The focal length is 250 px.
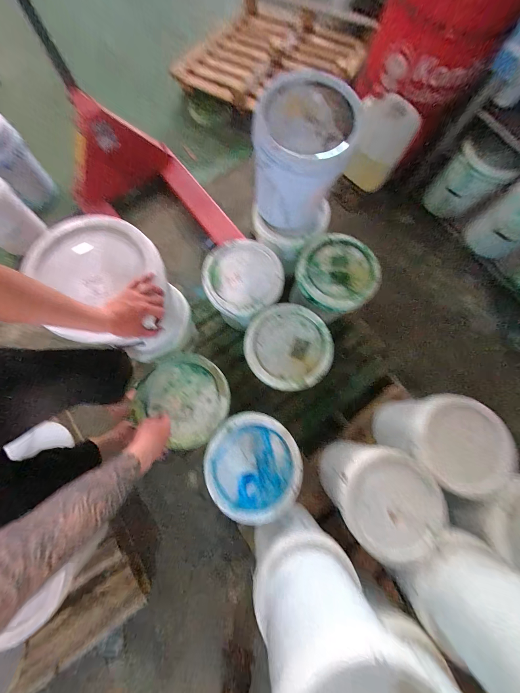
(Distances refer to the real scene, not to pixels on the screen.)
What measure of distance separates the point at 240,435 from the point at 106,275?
617 millimetres

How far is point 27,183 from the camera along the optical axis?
1.40 m

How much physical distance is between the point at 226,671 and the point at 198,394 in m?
1.19

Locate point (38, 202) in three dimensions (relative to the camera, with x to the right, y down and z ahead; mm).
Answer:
(-1395, -904, 1452)

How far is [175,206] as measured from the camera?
1.56 m

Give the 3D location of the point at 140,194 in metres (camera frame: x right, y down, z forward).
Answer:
(-0.783, -0.991, 1.534)

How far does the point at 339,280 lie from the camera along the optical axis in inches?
39.45

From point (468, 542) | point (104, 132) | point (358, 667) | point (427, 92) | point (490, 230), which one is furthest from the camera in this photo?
point (490, 230)

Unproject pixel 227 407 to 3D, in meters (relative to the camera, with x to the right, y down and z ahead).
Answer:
(-0.118, 0.204, 0.879)

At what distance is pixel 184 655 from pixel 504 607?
4.056ft

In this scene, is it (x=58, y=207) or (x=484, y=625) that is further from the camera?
(x=58, y=207)

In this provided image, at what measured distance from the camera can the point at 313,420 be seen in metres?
1.29

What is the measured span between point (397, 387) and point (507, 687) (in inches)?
33.99

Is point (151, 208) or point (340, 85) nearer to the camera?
point (340, 85)

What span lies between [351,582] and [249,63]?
2.78 meters

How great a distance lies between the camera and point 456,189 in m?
1.39

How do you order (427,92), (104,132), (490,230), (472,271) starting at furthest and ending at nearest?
(472,271), (490,230), (104,132), (427,92)

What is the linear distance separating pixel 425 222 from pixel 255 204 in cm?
129.1

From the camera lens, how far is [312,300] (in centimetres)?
99.3

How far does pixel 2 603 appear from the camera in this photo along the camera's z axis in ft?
0.74

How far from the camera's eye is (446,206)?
148.3 cm

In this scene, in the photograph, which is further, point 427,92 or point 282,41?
point 282,41

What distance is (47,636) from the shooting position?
94.8 cm
